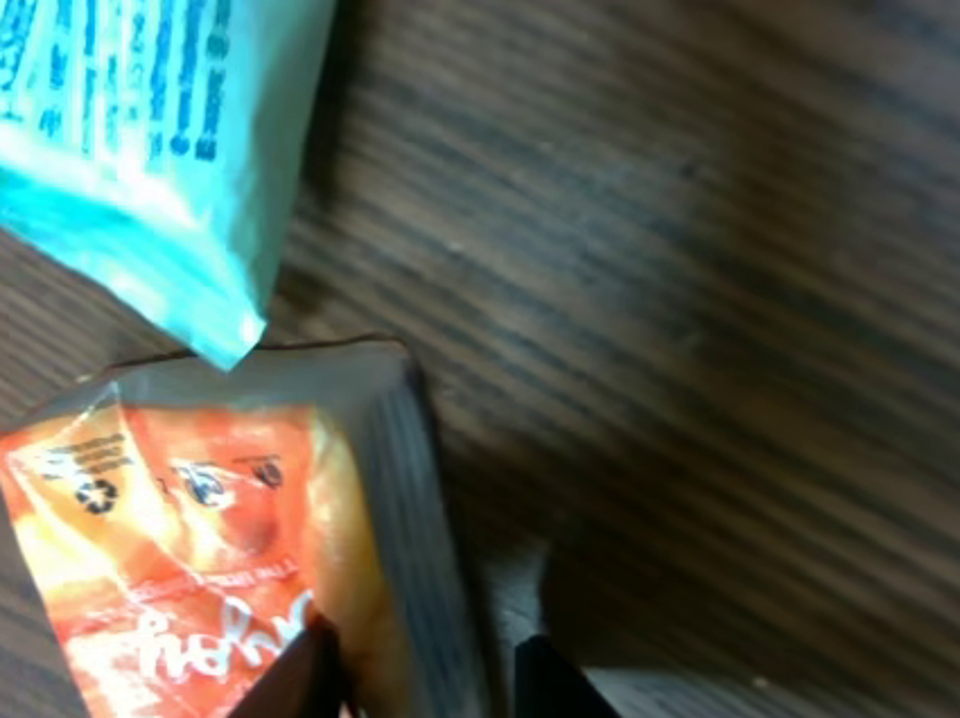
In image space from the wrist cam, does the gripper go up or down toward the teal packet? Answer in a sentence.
Judging by the wrist camera, the tool tip reaches alignment with the teal packet by moving up.

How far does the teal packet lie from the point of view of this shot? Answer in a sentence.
The teal packet appears at a camera distance of 6.9 centimetres.

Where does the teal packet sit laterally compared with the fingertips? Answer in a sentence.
Centering the tool tip on the teal packet calls for a sideways translation of 3.2 centimetres to the left.

